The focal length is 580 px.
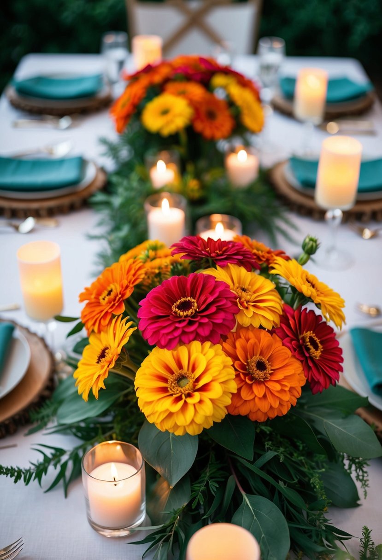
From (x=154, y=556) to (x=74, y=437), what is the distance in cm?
23

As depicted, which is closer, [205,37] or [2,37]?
[205,37]

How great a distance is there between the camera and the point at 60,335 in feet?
3.32

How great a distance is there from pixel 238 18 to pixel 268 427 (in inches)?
90.5

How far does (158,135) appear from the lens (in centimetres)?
147

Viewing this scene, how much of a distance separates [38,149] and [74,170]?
0.24m

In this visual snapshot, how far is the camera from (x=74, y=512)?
27.9 inches

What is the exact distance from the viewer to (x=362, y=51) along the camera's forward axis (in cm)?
407

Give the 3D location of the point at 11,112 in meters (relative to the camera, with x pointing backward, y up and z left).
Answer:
(-1.88, 0.54, 0.58)

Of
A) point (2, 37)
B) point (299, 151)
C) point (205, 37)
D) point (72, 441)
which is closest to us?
point (72, 441)

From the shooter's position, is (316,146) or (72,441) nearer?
(72,441)

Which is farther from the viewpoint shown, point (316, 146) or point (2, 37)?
point (2, 37)

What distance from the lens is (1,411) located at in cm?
81

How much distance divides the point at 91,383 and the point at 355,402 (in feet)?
1.07

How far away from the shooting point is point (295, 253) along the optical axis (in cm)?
125

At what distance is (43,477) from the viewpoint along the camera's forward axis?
2.46 feet

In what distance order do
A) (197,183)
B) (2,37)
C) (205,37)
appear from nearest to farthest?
(197,183)
(205,37)
(2,37)

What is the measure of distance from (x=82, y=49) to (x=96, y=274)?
3.16 meters

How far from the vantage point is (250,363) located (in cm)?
61

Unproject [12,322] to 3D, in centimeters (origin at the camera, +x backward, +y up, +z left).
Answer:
(-98, -7, 30)

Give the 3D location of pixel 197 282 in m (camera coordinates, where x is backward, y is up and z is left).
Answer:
(-0.61, 0.00, -0.01)

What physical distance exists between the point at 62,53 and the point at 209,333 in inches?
145

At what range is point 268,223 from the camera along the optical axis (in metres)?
1.31
